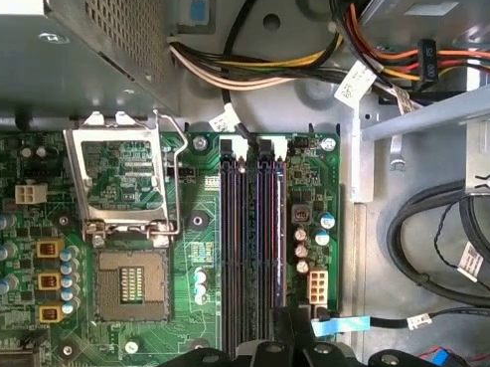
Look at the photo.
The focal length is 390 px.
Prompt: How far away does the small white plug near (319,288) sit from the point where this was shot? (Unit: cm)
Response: 21.9

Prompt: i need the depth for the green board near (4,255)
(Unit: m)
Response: 0.208

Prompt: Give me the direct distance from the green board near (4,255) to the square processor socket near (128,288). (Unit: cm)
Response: 6.7

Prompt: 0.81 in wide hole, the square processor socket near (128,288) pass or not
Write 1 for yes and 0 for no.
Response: 0

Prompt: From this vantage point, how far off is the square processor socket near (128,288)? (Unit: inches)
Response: 8.7

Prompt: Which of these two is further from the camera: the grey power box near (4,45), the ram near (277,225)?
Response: ram

